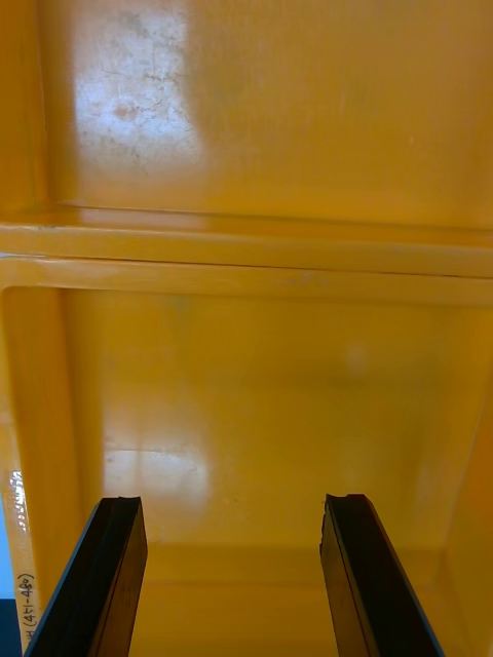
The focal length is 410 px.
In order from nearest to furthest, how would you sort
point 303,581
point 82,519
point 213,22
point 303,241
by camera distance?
1. point 303,241
2. point 213,22
3. point 82,519
4. point 303,581

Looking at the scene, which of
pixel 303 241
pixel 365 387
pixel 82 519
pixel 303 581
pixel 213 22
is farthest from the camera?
pixel 303 581

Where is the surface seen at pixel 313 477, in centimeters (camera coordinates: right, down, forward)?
(5.9, 12.2, 30.9)

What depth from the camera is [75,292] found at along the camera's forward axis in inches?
10.33

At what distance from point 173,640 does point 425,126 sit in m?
0.40

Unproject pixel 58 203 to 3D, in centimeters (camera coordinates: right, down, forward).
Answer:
(-10.9, -7.0, 24.5)

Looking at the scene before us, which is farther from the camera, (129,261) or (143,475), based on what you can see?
(143,475)

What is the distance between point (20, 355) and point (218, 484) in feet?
0.57

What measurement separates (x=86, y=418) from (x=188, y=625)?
0.18 metres

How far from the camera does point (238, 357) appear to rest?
27.8cm

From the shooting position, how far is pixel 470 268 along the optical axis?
19.6 centimetres

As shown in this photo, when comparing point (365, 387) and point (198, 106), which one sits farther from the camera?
point (365, 387)

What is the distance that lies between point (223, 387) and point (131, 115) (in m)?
0.18

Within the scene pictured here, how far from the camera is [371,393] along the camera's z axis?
0.946ft

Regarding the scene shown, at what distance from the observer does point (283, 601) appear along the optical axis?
0.33m

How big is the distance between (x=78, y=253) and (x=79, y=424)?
0.496 feet

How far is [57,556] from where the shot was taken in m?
0.28

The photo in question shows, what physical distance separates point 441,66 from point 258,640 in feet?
1.34

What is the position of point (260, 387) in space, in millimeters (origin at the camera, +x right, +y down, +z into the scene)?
(17, 49, 285)

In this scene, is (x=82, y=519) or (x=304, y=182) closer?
(x=304, y=182)

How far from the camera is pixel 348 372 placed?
283 millimetres

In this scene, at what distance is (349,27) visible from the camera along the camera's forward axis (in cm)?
22.1

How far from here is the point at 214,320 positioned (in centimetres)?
26.9
